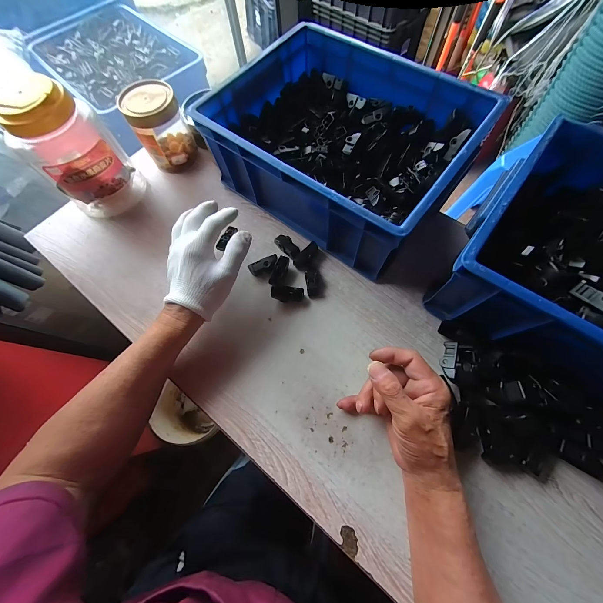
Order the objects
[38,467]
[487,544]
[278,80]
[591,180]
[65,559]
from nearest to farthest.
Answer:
1. [65,559]
2. [38,467]
3. [487,544]
4. [591,180]
5. [278,80]

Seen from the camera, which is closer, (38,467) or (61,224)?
(38,467)

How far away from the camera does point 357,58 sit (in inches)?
15.60

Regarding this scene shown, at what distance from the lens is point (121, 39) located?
0.993 metres

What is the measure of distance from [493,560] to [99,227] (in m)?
0.696

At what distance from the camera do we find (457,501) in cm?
23.3

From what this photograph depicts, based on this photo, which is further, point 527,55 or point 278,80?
point 527,55

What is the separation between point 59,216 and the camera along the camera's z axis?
44.8cm

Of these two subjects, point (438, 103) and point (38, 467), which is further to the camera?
point (438, 103)

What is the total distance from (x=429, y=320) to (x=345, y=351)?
5.00 inches

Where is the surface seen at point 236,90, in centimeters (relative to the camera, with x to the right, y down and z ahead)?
(-9.6, -31.0, 38.0)

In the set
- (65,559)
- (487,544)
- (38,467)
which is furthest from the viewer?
(487,544)

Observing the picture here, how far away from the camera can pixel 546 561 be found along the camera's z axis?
26.3 cm

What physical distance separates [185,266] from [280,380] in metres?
0.186

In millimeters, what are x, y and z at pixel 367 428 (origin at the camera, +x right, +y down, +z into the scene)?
(81, 156, 316)

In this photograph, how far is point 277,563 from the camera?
0.357 meters

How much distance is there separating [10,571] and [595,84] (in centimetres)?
155.8

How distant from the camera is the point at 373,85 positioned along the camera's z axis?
407 mm

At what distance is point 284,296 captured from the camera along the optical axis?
38.0 centimetres

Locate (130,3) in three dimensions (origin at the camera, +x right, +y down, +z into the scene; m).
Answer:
(-0.712, -1.243, 1.075)

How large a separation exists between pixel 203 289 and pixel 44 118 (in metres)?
0.293

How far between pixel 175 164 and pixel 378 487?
57.9 cm

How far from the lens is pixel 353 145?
38.8 cm
